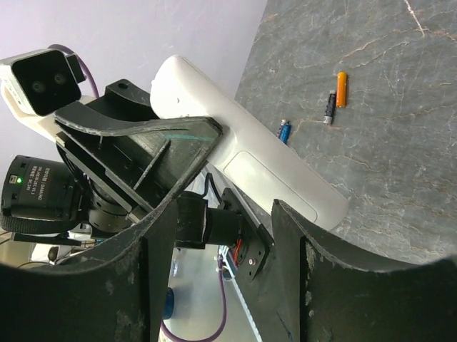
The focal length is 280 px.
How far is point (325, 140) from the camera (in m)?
0.35
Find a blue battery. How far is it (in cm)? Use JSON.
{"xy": [286, 126], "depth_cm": 42.2}
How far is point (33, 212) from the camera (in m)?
0.24
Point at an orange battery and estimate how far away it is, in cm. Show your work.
Location: (341, 83)
Opposite edges: (340, 107), (342, 72)
Apparent size = sqrt((342 - 340)^2 + (107 - 72)^2) = 35 px
Physical size ≈ 4.4 cm
Depth = focal length * physical size / apparent size = 280 * 4.4 / 35 = 35.2 cm
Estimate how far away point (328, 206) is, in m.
0.16
